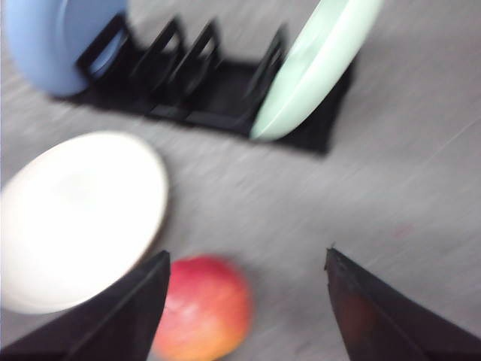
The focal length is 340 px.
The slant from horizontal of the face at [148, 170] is 34°.
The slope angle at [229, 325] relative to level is 57°.
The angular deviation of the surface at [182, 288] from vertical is 79°.
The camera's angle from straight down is 33°.
